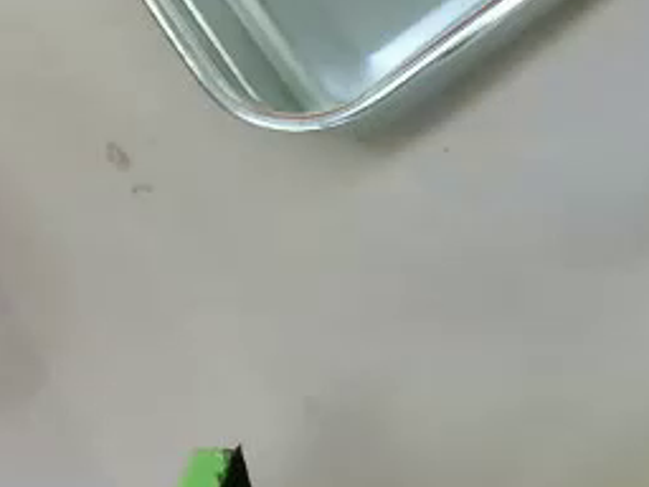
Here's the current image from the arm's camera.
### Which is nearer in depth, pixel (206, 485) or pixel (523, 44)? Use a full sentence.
From the camera's viewpoint, the closer of pixel (206, 485) and pixel (523, 44) is pixel (206, 485).

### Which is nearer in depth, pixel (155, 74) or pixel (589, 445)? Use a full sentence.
From the camera's viewpoint, the closer of pixel (155, 74) and pixel (589, 445) is pixel (589, 445).

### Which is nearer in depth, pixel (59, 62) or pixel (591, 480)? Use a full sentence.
From the camera's viewpoint, the closer of pixel (59, 62) and pixel (591, 480) is pixel (591, 480).

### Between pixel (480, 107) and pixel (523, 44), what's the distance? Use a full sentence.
Pixel (523, 44) lies at a distance from pixel (480, 107) of about 2.1 cm.

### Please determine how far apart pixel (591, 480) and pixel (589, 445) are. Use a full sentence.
The real-world distance between pixel (591, 480) and pixel (589, 445) is approximately 0.9 cm.

